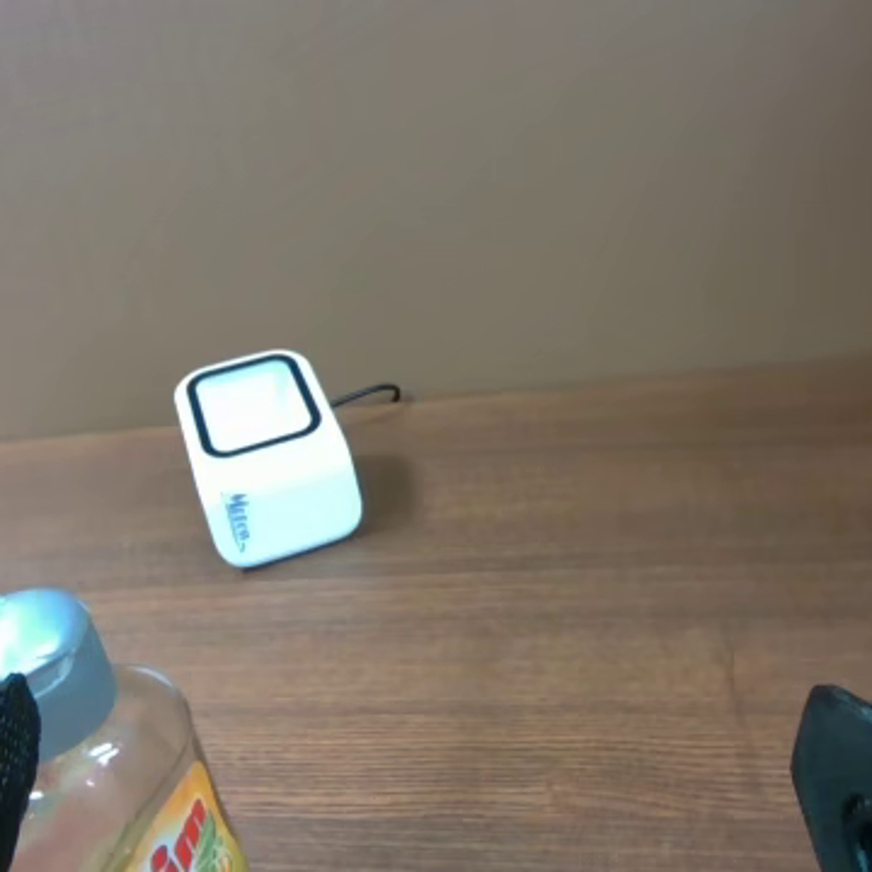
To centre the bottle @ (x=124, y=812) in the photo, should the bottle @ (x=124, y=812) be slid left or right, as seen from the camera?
Right
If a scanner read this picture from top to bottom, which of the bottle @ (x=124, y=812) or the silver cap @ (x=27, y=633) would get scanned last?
The bottle
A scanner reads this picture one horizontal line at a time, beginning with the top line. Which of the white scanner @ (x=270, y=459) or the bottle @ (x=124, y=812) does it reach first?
The white scanner
